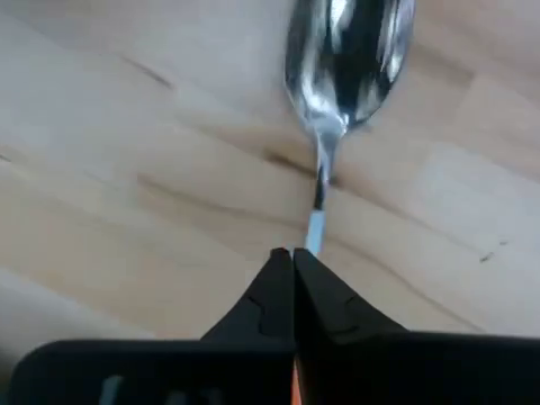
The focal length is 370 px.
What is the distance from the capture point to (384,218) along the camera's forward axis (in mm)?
128

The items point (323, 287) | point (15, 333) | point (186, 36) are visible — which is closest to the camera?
point (323, 287)

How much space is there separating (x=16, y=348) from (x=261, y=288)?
11.7 centimetres

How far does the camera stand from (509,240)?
13.1cm

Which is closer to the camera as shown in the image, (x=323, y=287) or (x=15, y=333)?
(x=323, y=287)

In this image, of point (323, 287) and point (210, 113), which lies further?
point (210, 113)

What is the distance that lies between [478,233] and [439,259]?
0.052ft

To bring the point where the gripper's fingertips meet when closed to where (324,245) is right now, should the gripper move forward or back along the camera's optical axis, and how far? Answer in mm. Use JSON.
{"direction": "forward", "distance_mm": 20}

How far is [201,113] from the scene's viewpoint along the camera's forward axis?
117mm

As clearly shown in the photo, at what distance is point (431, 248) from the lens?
0.131 m

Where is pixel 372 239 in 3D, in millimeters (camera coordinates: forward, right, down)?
(129, 36, 13)

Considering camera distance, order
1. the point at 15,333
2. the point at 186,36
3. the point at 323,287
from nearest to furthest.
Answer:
the point at 323,287 → the point at 186,36 → the point at 15,333

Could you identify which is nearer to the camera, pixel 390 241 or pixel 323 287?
pixel 323 287

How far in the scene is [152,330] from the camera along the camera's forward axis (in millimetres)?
134

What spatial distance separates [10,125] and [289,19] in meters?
0.096

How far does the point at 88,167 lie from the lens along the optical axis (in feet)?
0.390

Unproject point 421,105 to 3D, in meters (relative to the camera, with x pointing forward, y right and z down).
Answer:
(0.120, 0.048, -0.031)

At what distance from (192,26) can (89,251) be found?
8.4 centimetres

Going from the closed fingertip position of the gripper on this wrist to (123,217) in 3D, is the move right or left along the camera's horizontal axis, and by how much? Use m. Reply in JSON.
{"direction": "left", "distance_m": 0.056}

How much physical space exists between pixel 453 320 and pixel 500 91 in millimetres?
81

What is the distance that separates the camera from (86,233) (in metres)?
0.124

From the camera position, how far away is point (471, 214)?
0.129 meters

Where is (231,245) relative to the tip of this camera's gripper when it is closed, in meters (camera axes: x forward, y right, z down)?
(0.018, -0.018, -0.004)

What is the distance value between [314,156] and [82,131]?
3.03 inches

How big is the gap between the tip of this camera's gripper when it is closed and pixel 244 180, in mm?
32

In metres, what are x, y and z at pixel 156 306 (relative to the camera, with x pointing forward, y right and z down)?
(0.131, -0.042, 0.038)

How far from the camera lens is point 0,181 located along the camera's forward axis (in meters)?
0.119
